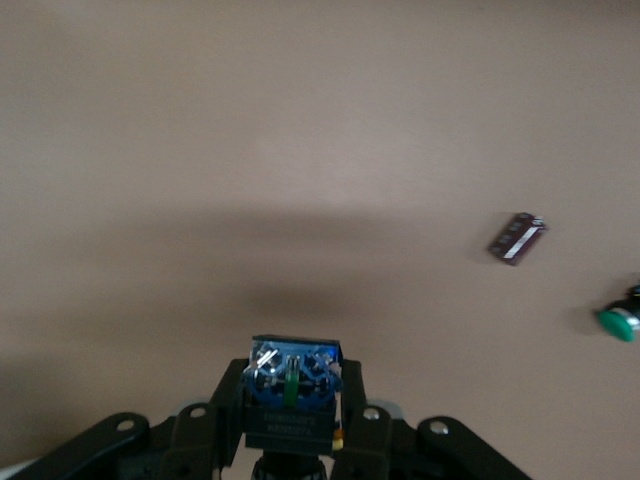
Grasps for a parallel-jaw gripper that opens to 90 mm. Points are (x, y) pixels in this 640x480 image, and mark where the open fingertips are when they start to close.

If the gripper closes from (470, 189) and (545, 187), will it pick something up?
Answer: No

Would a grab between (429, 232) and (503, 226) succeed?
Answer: No

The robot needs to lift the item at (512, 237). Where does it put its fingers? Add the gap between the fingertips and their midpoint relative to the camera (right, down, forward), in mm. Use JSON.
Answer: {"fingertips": [[497, 223], [534, 253]], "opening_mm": 52, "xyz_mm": [204, -3, 407]}

